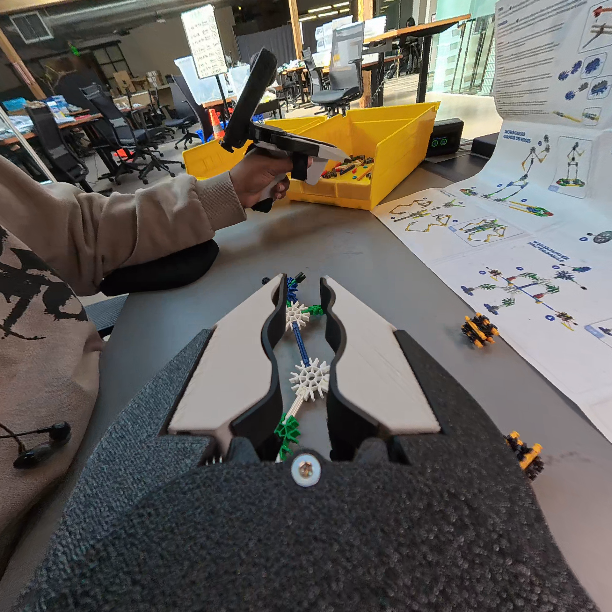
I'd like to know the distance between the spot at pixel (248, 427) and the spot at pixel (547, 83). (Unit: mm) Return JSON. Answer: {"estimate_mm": 486}
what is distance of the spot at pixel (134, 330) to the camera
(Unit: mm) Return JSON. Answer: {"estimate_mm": 319}
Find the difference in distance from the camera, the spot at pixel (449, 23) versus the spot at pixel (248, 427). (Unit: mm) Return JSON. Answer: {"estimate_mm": 2286}
